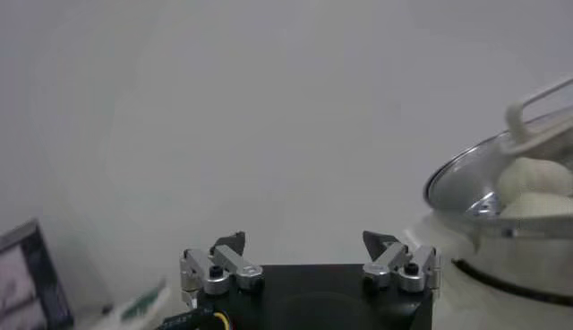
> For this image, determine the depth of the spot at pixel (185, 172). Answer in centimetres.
roughly 65.8 cm
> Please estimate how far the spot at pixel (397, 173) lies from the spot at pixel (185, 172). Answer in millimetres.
roughly 464 mm
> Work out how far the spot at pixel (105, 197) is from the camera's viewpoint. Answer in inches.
roughly 26.7 in
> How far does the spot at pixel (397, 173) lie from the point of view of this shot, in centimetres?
roughly 62.5 cm
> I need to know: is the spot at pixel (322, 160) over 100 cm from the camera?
no
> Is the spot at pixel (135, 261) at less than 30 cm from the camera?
no
